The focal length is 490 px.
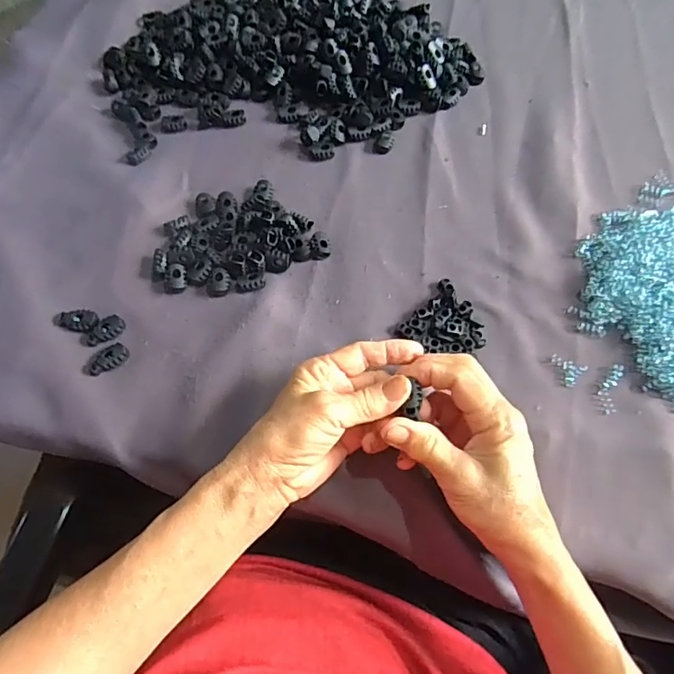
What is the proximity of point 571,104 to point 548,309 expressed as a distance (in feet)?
0.770

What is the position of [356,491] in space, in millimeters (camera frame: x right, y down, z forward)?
(13, 103, 330)

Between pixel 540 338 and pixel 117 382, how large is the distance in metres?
0.319

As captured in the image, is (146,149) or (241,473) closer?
(241,473)

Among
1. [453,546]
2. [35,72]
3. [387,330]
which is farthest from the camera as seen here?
[35,72]

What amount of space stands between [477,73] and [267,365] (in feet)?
1.211

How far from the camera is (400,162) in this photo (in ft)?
1.475

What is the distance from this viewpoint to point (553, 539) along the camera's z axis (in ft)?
0.898

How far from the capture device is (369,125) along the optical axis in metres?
0.459

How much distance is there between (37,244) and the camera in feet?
1.331

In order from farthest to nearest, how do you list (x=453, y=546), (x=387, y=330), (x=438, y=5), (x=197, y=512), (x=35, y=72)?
(x=438, y=5), (x=35, y=72), (x=387, y=330), (x=453, y=546), (x=197, y=512)

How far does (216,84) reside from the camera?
480mm

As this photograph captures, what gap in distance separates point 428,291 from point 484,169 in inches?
5.54

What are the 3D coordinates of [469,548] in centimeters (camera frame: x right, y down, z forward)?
(8.7, 13.9, 32.5)

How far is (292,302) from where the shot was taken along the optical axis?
0.387m

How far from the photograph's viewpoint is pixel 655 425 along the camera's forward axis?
13.66 inches

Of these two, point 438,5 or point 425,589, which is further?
point 438,5

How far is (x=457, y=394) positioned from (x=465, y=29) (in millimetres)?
436

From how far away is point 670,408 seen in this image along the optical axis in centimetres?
35.5

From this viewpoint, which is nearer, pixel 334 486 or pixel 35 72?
pixel 334 486

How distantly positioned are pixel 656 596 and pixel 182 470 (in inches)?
12.63

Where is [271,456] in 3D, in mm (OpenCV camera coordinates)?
(-37, 67, 279)

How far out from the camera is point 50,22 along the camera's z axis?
0.518 meters
